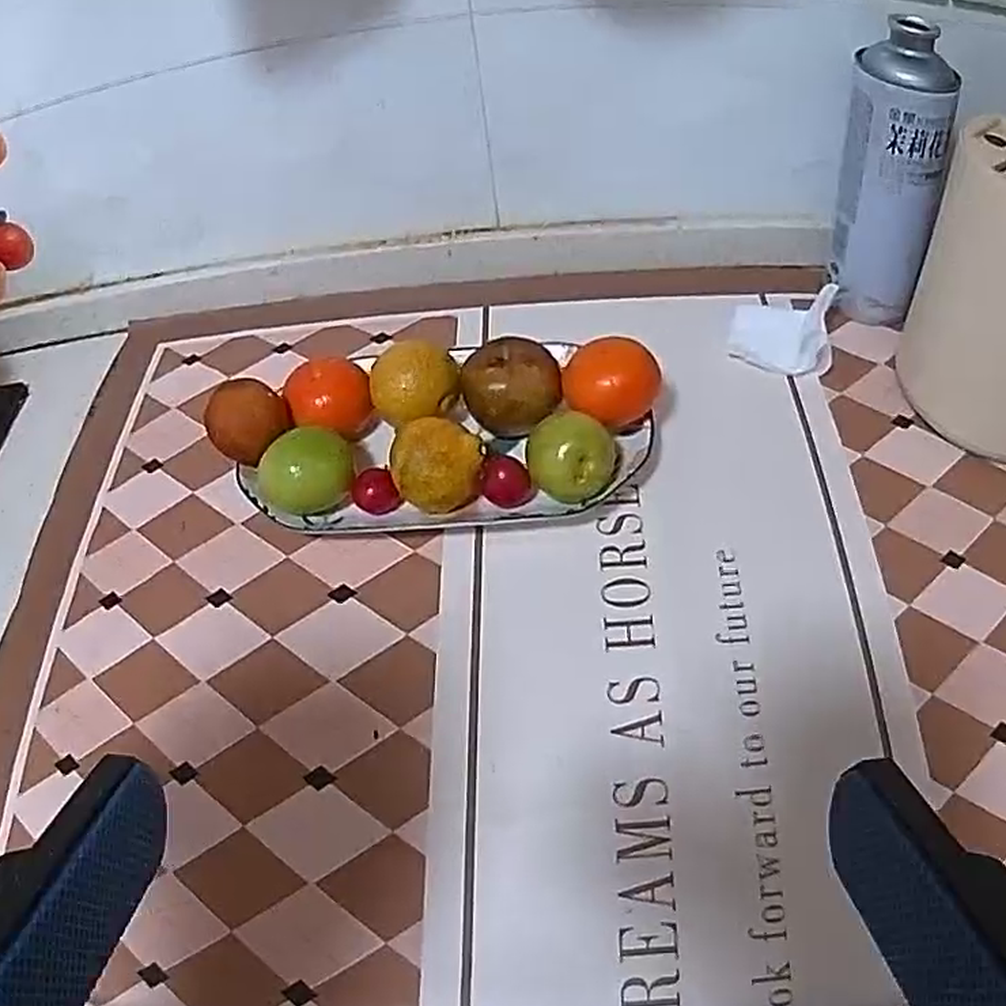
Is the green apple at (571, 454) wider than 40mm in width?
Yes.
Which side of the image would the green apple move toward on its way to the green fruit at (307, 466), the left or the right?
left
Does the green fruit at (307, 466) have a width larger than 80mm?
No.
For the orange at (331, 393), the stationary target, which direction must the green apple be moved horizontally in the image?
left
